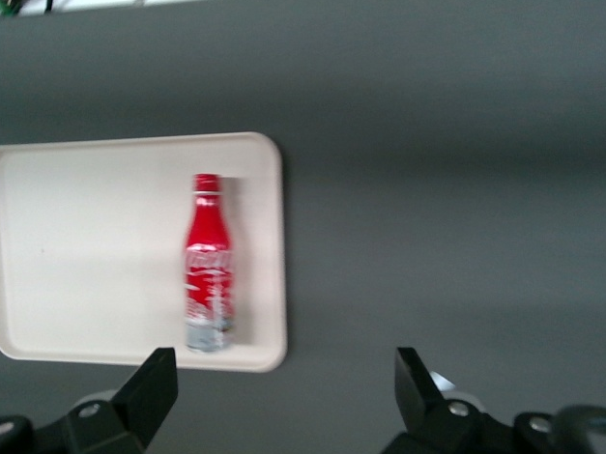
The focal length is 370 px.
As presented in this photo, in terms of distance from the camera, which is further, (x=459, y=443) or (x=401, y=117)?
(x=401, y=117)

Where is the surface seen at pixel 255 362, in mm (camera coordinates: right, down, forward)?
(-55, 158, 433)

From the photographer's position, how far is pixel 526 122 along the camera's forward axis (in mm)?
383

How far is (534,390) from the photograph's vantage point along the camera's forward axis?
0.39 meters

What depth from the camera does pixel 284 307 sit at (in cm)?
42.9

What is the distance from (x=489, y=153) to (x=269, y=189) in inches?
9.50

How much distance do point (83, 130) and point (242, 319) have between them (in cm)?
30.1

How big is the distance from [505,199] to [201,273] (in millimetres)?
332

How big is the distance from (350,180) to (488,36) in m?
0.21

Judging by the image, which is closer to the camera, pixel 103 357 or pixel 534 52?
pixel 534 52

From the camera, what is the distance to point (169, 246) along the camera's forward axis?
0.45 metres

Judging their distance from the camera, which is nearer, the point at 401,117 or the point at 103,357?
the point at 401,117

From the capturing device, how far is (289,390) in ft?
1.41

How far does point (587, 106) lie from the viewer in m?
0.37

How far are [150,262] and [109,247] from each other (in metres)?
0.06

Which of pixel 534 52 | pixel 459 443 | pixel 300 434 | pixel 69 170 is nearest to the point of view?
pixel 459 443

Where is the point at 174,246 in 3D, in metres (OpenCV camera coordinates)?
(-0.154, 0.024, 0.447)

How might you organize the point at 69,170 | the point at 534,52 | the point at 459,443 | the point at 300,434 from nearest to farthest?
1. the point at 459,443
2. the point at 534,52
3. the point at 300,434
4. the point at 69,170

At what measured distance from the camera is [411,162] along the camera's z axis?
0.40m

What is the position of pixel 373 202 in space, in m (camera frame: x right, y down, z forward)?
(0.078, -0.027, 0.410)

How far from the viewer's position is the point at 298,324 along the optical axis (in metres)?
0.43

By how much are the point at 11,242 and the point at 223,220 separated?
0.960ft

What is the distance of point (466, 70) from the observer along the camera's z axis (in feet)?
1.28
